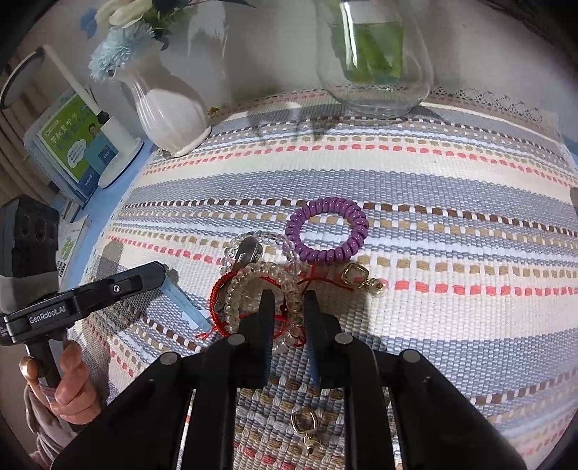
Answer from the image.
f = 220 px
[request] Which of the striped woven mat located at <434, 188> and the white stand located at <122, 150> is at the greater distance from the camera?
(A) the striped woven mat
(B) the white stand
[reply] (B) the white stand
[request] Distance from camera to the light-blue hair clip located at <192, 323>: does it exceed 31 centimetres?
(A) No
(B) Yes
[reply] (A) No
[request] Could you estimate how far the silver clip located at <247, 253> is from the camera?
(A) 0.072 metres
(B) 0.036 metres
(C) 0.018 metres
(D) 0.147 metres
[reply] (D) 0.147 metres
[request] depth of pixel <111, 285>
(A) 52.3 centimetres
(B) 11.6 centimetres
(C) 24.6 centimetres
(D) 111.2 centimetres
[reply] (B) 11.6 centimetres
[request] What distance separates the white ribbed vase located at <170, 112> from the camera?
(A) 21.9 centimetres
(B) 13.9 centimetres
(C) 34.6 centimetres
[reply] (A) 21.9 centimetres
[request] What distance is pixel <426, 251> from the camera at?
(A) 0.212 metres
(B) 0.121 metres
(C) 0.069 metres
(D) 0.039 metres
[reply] (B) 0.121 metres
